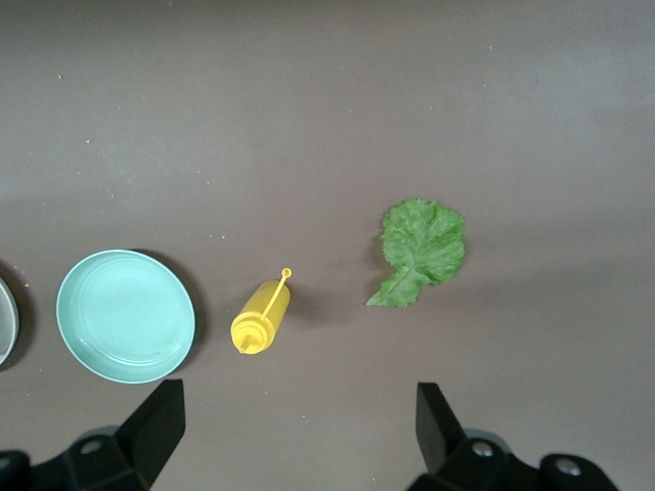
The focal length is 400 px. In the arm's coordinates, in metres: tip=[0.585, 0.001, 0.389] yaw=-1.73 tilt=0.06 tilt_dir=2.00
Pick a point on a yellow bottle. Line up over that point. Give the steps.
Yellow bottle: at (256, 324)
Spot straight below the gripper: (333, 248)
Offset right in the image: about -0.077 m
Offset up in the image: about -0.058 m
Image right, in the arm's axes = (cos(yaw), sin(yaw)) = (cos(-1.73), sin(-1.73)) = (-0.159, -0.987)
Image up, in the arm's axes = (-sin(yaw), cos(yaw)) = (0.987, -0.159)
Move = offset right * image right + offset up * image up = -0.077 * (-0.159, -0.987) + (-0.058) * (0.987, -0.159) = (-0.045, 0.085) m
Goal = tip + move = (0.585, 0.001) + (-0.045, 0.085) = (0.540, 0.086) m
Distance to move = sqrt((-0.045)^2 + 0.085^2) = 0.096 m
Already lined up (within 0.02 m)? 0.096 >= 0.02, so no
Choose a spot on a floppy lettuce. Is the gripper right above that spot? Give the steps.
Floppy lettuce: at (422, 237)
Spot straight below the gripper: (333, 248)
Offset right in the image: about 0.121 m
Offset up in the image: about 0.015 m
Image right, in the arm's axes = (cos(yaw), sin(yaw)) = (cos(-1.73), sin(-1.73)) = (-0.159, -0.987)
Image up, in the arm's axes = (-sin(yaw), cos(yaw)) = (0.987, -0.159)
Move = offset right * image right + offset up * image up = 0.121 * (-0.159, -0.987) + 0.015 * (0.987, -0.159) = (-0.004, -0.122) m
Goal = tip + move = (0.585, 0.001) + (-0.004, -0.122) = (0.581, -0.121) m
Distance to move = sqrt((-0.004)^2 + (-0.122)^2) = 0.122 m
Lined up (within 0.02 m)? 0.122 >= 0.02, so no
